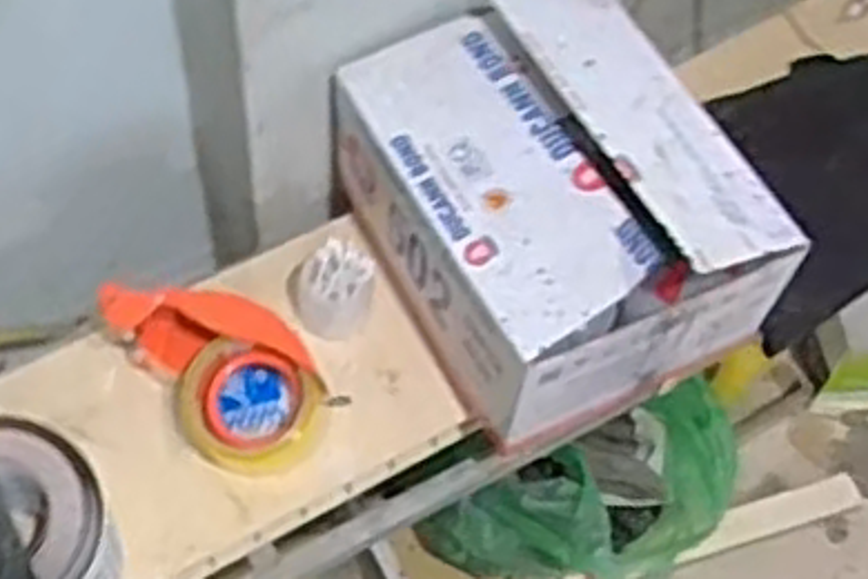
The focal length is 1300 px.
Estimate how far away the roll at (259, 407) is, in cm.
93.1
